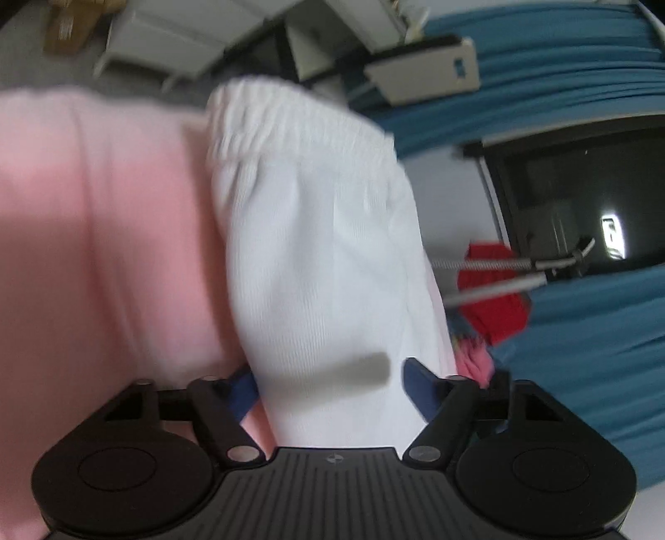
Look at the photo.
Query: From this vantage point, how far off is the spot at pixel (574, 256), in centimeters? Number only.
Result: 80.8
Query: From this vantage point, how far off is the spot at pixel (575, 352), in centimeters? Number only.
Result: 127.7
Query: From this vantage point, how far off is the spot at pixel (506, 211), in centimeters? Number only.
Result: 147.7
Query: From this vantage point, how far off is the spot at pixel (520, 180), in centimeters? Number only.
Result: 145.7
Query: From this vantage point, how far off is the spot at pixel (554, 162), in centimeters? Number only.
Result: 134.5
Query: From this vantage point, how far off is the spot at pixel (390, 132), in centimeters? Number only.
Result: 151.5
